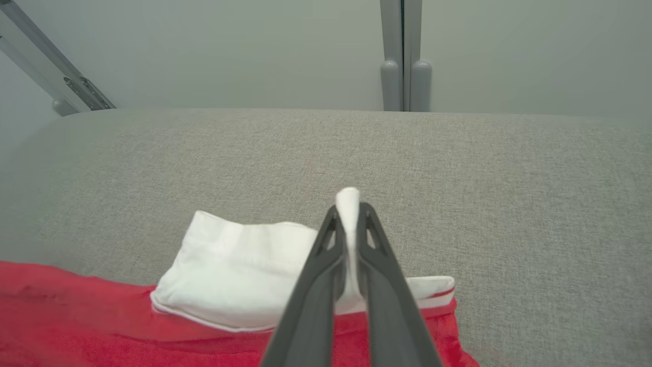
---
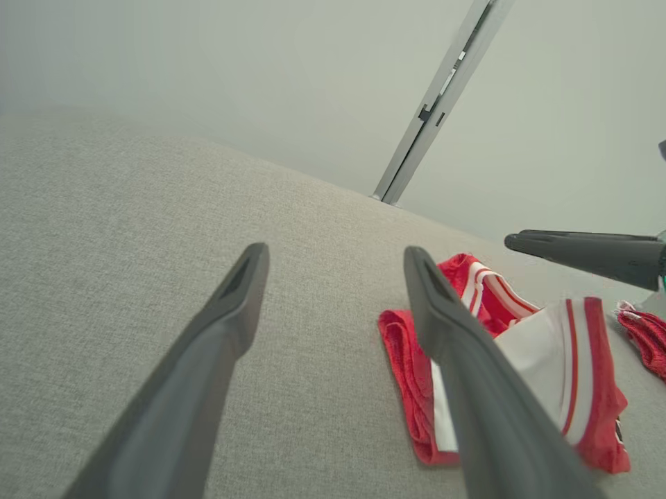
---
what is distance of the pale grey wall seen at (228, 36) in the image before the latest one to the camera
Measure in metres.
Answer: 0.669
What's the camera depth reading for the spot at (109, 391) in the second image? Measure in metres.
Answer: 0.187
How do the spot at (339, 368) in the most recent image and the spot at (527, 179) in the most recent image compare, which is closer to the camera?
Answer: spot at (339, 368) in the most recent image
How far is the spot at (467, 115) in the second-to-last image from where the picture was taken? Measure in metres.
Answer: 0.315
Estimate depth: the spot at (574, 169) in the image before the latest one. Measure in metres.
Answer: 0.232
